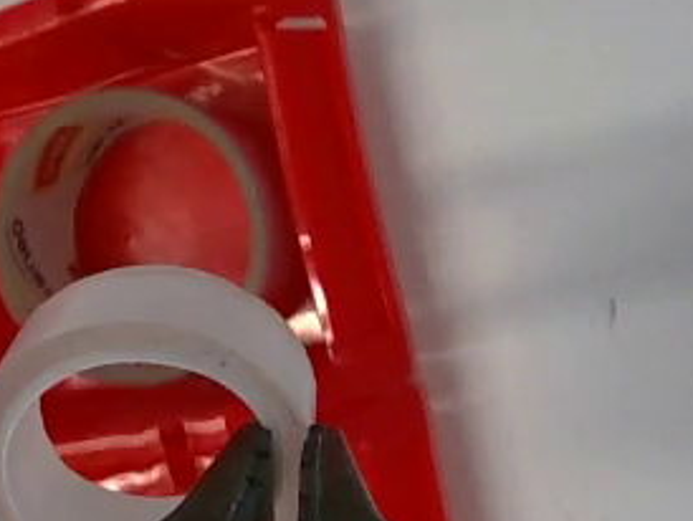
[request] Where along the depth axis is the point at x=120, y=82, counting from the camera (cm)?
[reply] Looks like 30.8 cm.
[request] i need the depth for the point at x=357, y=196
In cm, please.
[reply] That's 28.1 cm.
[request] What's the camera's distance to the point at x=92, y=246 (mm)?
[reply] The camera is 324 mm from the point at x=92, y=246.
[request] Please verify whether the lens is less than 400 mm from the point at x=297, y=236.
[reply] Yes.
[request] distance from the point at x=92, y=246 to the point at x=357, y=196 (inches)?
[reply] They're about 3.8 in apart.
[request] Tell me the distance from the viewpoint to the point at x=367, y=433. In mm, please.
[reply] Somewhere near 274 mm.
